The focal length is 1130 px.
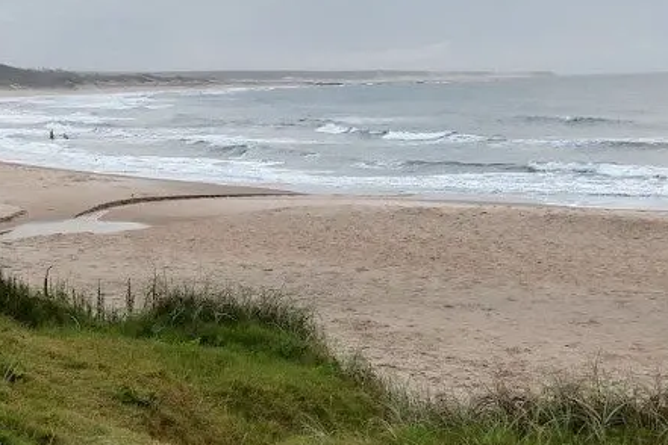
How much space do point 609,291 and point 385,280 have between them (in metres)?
2.72

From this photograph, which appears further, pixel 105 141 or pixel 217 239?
pixel 105 141

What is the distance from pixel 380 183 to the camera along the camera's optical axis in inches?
1143

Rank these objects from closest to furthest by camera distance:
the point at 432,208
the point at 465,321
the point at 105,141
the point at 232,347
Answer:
the point at 232,347 < the point at 465,321 < the point at 432,208 < the point at 105,141

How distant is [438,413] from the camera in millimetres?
7030

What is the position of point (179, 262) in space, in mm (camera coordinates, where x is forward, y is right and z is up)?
(15424, -2122, -551)

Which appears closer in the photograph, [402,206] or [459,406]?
[459,406]

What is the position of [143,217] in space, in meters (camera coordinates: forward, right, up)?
(20.39, -3.46, 0.10)

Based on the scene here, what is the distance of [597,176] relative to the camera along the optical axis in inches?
1239

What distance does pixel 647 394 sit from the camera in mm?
7421

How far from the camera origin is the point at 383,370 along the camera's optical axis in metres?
9.73

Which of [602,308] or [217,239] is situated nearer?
[602,308]

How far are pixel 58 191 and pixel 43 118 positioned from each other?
36.2 metres

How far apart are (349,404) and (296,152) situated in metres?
31.5

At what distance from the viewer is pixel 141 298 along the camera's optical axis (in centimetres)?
1176

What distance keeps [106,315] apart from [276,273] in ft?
16.7

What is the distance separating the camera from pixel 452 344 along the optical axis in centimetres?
1106

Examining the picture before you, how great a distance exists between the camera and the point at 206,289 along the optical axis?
11.0 m

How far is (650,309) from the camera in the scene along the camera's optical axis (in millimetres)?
13161

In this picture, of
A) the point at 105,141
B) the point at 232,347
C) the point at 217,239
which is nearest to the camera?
the point at 232,347

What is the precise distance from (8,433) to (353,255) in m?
11.1

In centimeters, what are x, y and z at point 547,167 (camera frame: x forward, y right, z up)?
(3398, 617, 156)

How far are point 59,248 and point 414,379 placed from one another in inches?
318
